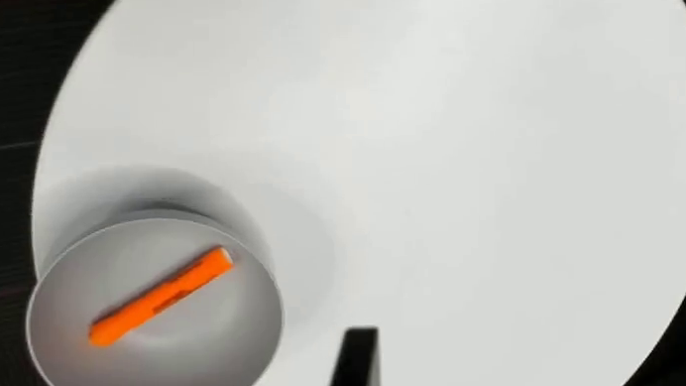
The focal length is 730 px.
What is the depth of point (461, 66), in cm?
56.9
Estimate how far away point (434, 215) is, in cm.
62.3
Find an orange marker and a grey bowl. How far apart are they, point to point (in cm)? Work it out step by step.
Orange marker: pixel (213, 264), depth: about 53.9 cm
Grey bowl: pixel (177, 368), depth: about 58.0 cm
Offset in the image plane: about 9.2 cm
Depth offset = 58.0 - 53.9 = 4.1 cm
Total distance = sqrt(offset in the image plane^2 + depth offset^2) = sqrt(9.2^2 + 4.1^2) = 10.1 cm
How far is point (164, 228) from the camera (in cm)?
54.6
